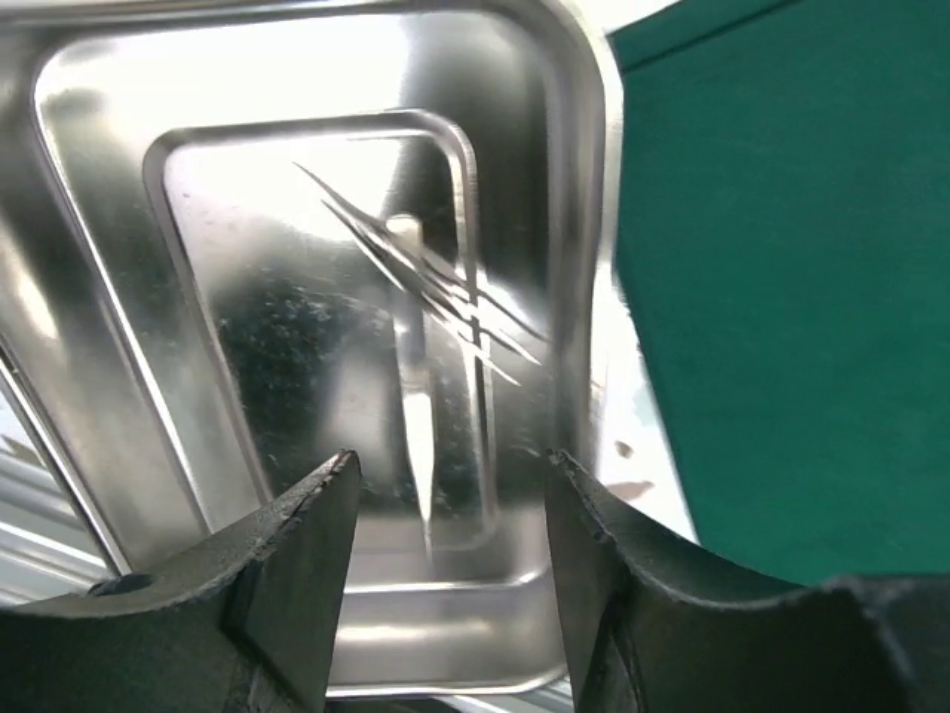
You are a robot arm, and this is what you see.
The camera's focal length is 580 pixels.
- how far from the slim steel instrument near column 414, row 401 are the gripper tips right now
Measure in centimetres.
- 6.1 centimeters
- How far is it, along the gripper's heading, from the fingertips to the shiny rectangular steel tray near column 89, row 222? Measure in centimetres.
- 6.5 centimeters
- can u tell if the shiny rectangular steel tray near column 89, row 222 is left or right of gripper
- left
